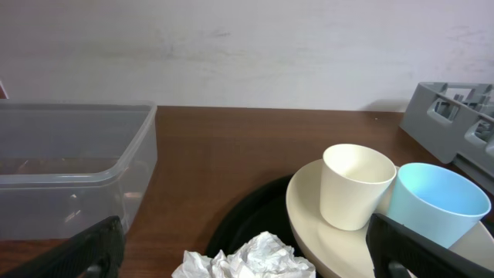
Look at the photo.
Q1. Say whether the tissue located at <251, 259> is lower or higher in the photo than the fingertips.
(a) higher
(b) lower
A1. (b) lower

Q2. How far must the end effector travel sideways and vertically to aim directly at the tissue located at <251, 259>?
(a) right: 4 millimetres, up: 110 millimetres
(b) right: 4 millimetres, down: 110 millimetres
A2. (b) right: 4 millimetres, down: 110 millimetres

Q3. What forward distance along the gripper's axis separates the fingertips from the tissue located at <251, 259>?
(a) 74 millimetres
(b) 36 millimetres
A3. (a) 74 millimetres

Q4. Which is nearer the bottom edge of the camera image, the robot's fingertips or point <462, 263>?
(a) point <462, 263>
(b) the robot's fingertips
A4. (a) point <462, 263>

